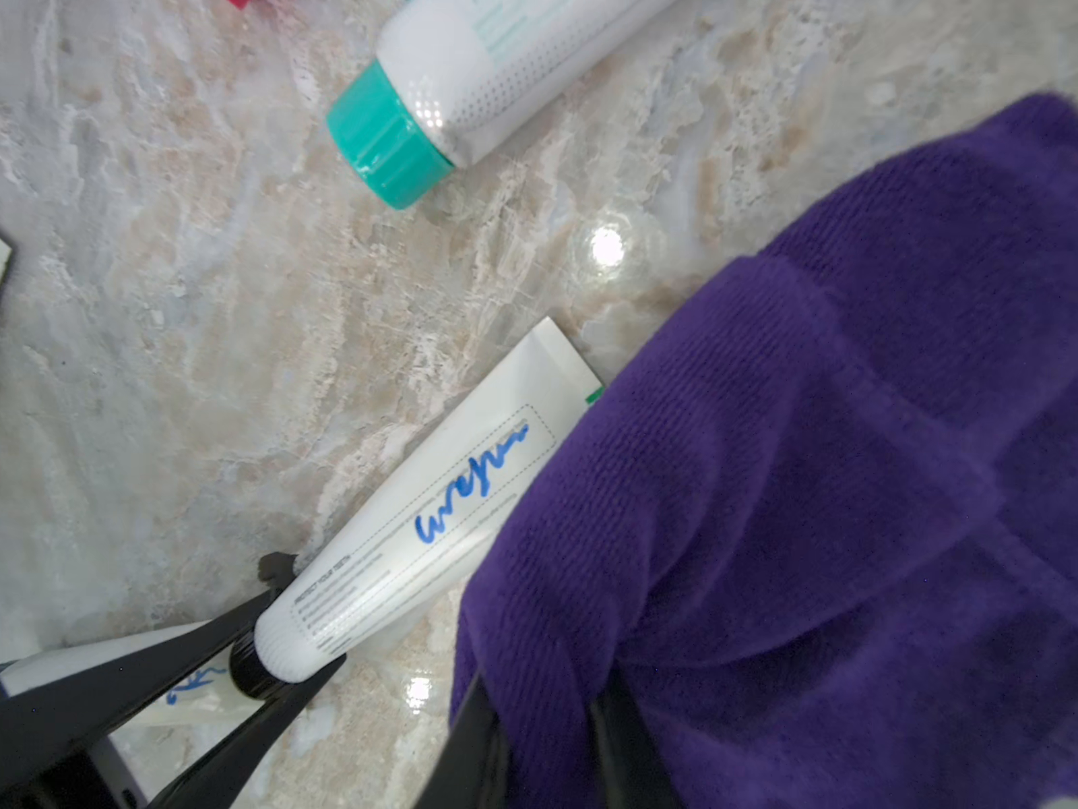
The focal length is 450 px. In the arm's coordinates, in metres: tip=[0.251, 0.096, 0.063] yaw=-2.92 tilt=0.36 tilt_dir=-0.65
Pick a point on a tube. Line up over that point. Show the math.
Tube: pixel (426, 517)
Spot straight below the gripper: (604, 536)
Error right in the image ≈ -0.054 m
Error up in the image ≈ 0.008 m
Image right, in the arm's axes = (cos(yaw), sin(yaw)) = (cos(-2.92), sin(-2.92)) = (-0.976, -0.220)
Image up, in the arm's axes = (-sin(yaw), cos(yaw)) = (0.220, -0.976)
Move = error right × image right + error up × image up = -0.054 × (-0.976, -0.220) + 0.008 × (0.220, -0.976) = (0.054, 0.004) m
New position = tip + move = (0.251, 0.096) + (0.054, 0.004) = (0.305, 0.100) m
Length of the move = √(0.054² + 0.004²) = 0.054 m
Lined up before moving (within 0.02 m)? 0.054 ≥ 0.02, so no
